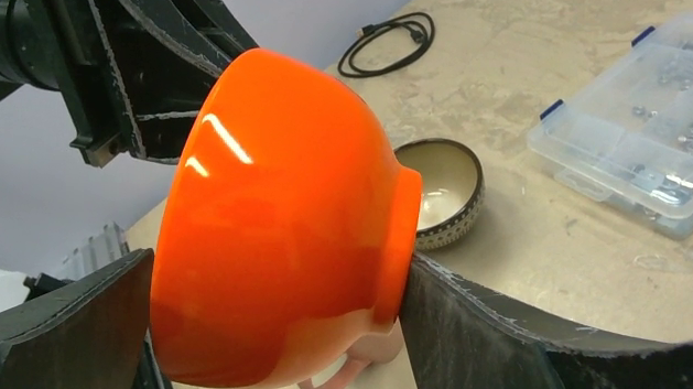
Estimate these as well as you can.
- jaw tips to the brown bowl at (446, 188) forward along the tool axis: 22 cm
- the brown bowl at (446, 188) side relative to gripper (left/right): right
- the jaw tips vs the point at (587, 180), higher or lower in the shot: lower
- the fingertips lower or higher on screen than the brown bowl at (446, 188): lower
